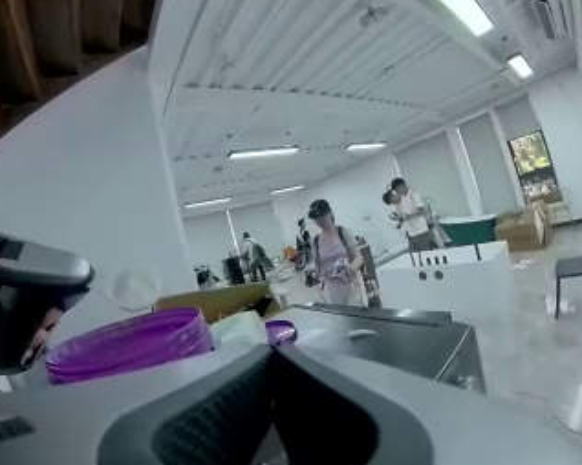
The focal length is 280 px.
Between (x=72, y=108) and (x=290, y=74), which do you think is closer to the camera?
(x=72, y=108)

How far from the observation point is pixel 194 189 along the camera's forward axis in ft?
13.209

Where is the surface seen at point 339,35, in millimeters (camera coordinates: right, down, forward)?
(445, -1735, 2081)

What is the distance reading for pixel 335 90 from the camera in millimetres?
3186

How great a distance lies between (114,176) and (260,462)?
166.0cm

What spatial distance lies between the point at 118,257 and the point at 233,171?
295.6 centimetres

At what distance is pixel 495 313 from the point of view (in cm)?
238.7

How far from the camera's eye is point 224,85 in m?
2.477

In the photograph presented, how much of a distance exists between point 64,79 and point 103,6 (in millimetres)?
484

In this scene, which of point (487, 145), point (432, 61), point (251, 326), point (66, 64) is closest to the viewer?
point (251, 326)

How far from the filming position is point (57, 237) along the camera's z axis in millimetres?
1219

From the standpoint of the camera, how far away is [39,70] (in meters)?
1.015

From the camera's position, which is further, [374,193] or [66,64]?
[374,193]

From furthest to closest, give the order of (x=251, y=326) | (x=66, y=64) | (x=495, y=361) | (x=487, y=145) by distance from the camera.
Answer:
1. (x=487, y=145)
2. (x=495, y=361)
3. (x=66, y=64)
4. (x=251, y=326)

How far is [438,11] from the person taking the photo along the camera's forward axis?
1.719m

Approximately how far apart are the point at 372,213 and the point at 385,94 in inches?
75.79

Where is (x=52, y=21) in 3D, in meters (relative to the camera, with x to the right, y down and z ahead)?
(-1.082, -0.936, 0.785)

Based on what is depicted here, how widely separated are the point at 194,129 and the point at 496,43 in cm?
400.7

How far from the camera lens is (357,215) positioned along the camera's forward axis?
4680mm

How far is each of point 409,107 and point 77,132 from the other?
14.667ft

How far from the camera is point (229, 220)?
4.321 metres

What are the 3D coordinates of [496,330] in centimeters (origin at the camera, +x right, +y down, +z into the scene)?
(186.6, 91.8, 214.2)

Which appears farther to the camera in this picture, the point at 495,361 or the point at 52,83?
the point at 495,361
